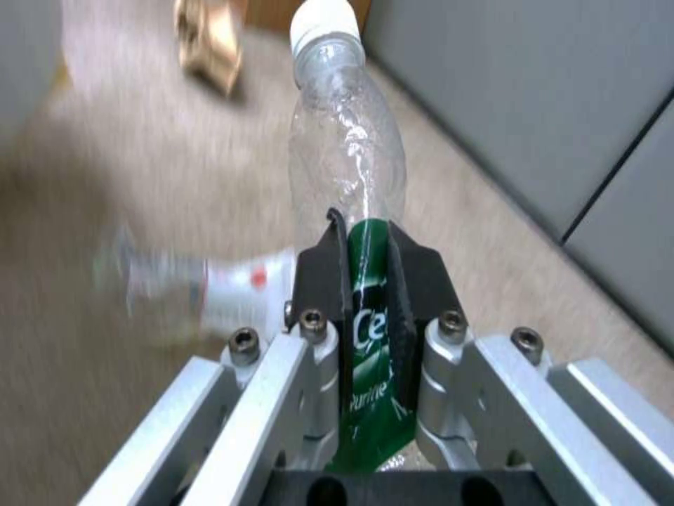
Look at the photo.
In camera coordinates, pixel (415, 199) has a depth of 49.2 cm.
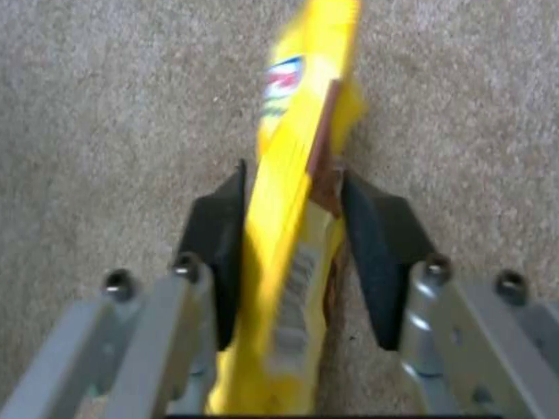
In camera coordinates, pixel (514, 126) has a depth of 16.0 cm.
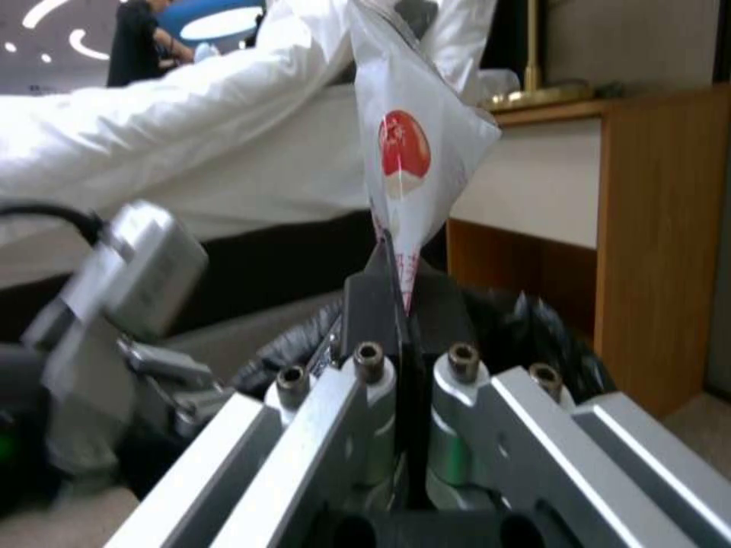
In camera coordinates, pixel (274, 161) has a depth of 76.3 cm.
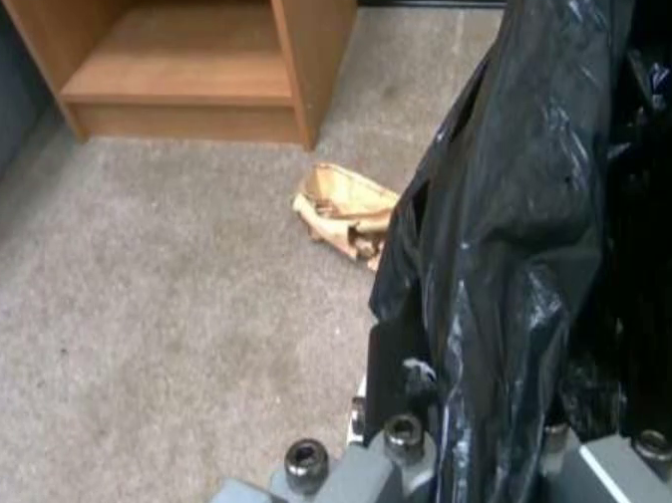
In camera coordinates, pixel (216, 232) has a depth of 65.4 cm.
